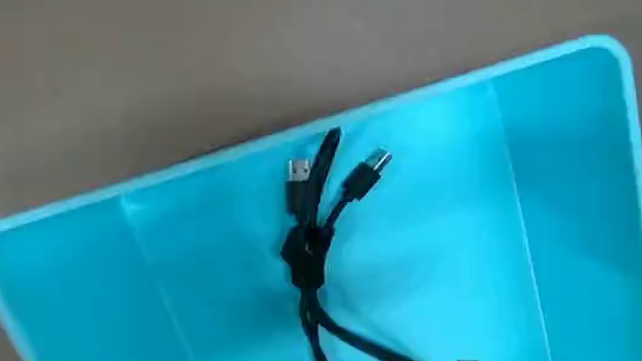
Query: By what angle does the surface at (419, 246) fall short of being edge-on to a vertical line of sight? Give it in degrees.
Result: 89
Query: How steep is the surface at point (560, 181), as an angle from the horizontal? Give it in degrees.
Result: 85
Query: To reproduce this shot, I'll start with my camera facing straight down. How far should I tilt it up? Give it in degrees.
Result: 10
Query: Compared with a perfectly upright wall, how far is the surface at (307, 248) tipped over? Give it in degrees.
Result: 87
